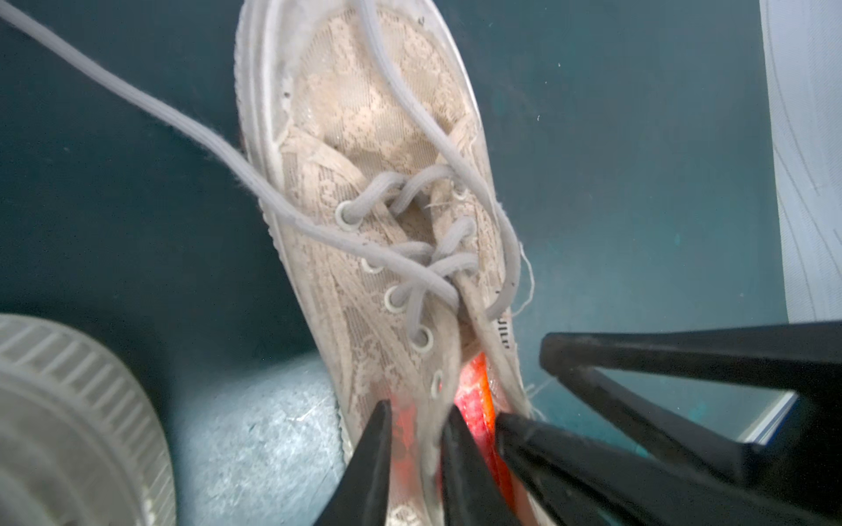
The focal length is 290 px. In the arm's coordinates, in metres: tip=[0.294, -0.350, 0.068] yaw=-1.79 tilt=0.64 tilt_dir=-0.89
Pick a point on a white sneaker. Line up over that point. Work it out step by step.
White sneaker: at (337, 145)
Where the gripper would land: (418, 423)
Offset right in the image ≈ -0.022 m
Offset up in the image ≈ 0.087 m
Image right, in the arm's axes = (cos(yaw), sin(yaw)) = (cos(-1.79), sin(-1.79)) = (-0.217, -0.976)
Image up, in the arm's axes = (-sin(yaw), cos(yaw)) = (0.976, -0.217)
Move = offset right × image right + offset up × image up = -0.022 × (-0.217, -0.976) + 0.087 × (0.976, -0.217) = (0.090, 0.003) m
New position = tip + move = (0.294, -0.350) + (0.090, 0.003) = (0.384, -0.347) m
Distance to move = √(0.090² + 0.003²) = 0.090 m
Already lined up (within 0.02 m)? 0.090 ≥ 0.02, so no
